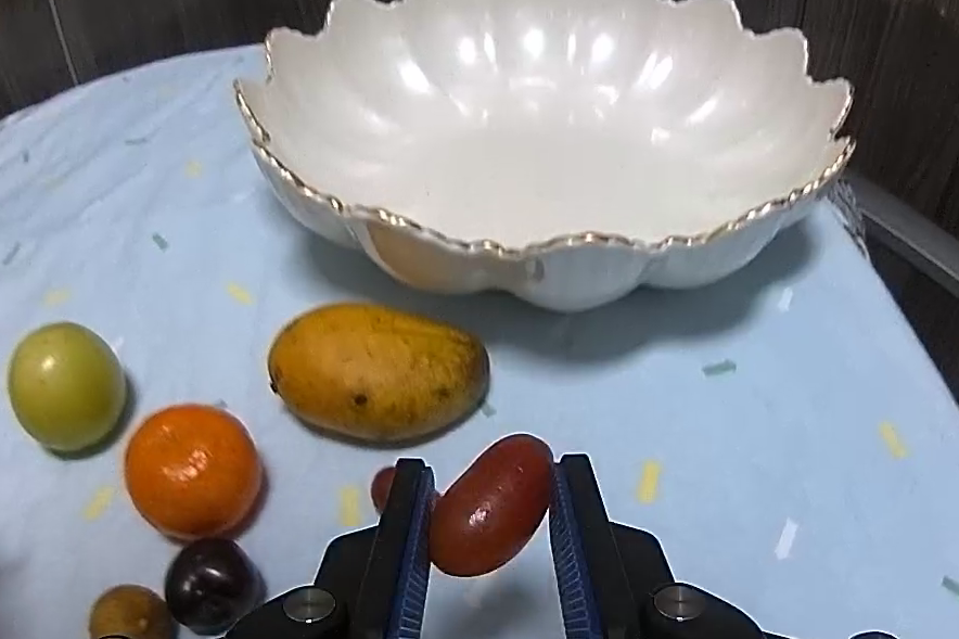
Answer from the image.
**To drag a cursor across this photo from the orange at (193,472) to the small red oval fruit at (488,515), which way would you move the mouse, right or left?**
right

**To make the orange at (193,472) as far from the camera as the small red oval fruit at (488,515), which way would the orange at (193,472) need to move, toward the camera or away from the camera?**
toward the camera

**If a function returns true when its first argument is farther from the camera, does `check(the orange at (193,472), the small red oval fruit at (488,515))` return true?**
yes

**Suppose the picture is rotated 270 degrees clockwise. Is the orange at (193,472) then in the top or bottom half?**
bottom

